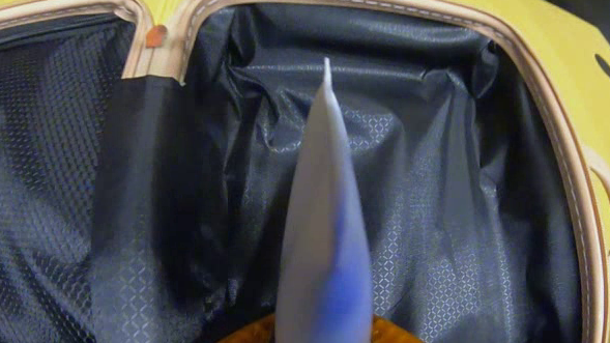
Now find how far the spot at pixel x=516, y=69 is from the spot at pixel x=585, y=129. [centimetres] 20.4 centimeters
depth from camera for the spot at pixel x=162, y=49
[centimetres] 12.7 centimeters
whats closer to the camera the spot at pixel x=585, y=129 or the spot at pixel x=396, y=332 the spot at pixel x=396, y=332
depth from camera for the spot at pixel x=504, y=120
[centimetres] 19.2 centimeters
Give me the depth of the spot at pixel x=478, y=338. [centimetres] 16.4 centimeters
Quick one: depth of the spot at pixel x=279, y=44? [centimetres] 19.2 centimeters
